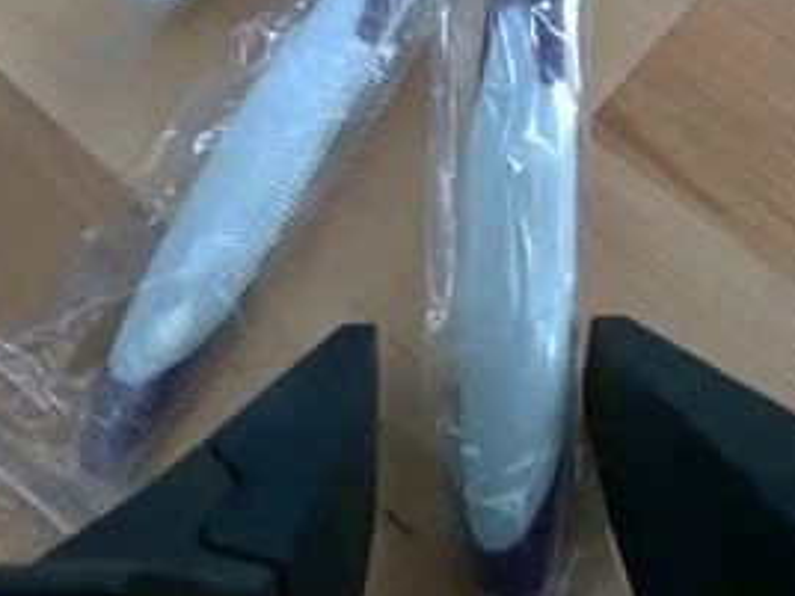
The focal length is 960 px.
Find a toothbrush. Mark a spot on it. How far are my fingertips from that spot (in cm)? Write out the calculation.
Where the fingertips would meet: pixel (500, 352), depth: about 10.9 cm
Toothbrush: pixel (339, 57), depth: about 11.3 cm
Ahead = object depth - fingertip depth = 11.3 - 10.9 = 0.4 cm
Right of the fingertips: about -1.9 cm
Down from the fingertips: about -3.4 cm
Straight-line distance = sqrt(ahead^2 + right^2 + down^2) = sqrt(0.4^2 + (-1.9)^2 + (-3.4)^2) = 3.9 cm
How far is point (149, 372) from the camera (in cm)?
10.8
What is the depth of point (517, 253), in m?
0.09
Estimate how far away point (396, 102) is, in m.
0.12
